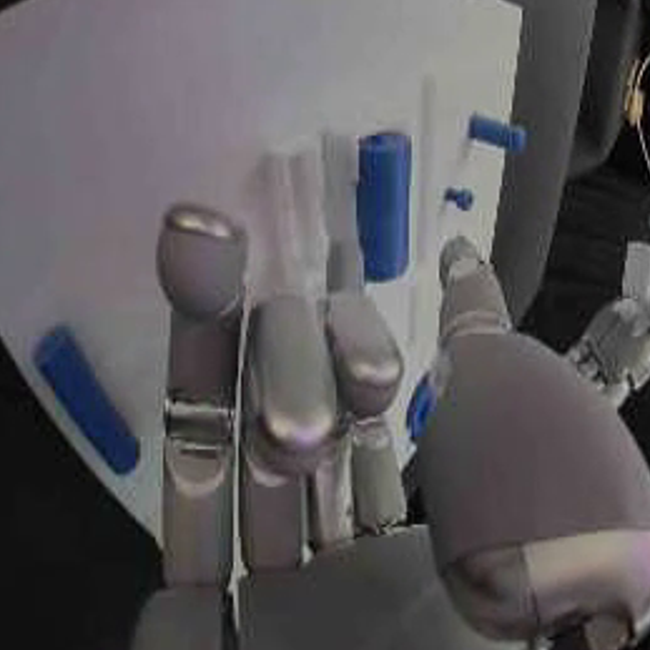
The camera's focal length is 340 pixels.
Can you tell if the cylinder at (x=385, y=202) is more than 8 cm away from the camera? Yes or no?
Yes
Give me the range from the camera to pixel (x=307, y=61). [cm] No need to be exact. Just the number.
13
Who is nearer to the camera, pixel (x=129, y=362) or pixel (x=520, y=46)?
pixel (x=129, y=362)
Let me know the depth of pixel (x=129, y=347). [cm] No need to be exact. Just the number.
13
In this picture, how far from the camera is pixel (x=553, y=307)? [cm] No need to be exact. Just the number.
117
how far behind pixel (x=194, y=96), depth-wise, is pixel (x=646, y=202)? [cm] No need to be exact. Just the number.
154
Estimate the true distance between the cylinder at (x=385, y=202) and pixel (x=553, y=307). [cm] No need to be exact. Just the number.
136
